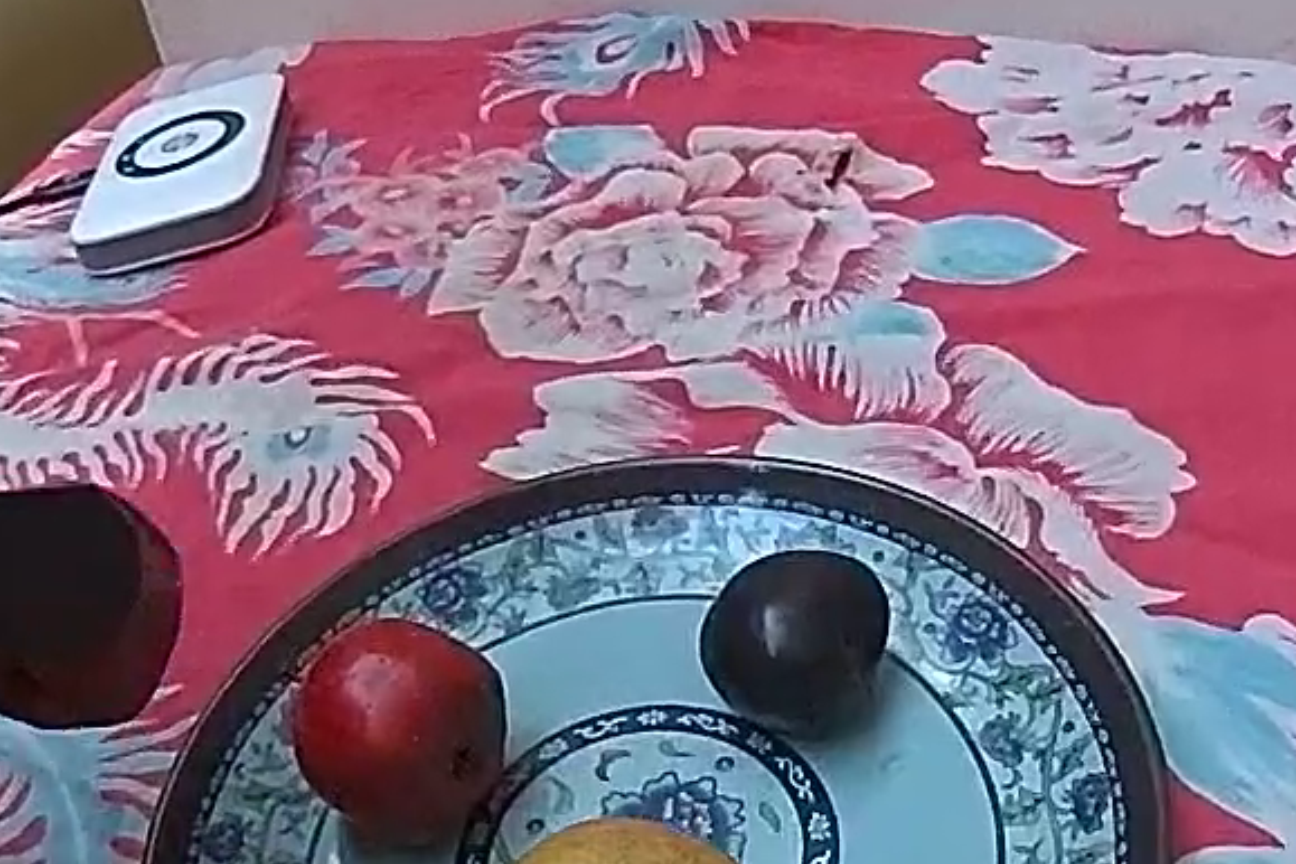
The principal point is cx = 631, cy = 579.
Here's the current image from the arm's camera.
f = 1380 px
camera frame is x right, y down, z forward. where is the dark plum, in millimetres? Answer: (23, 8, 198)
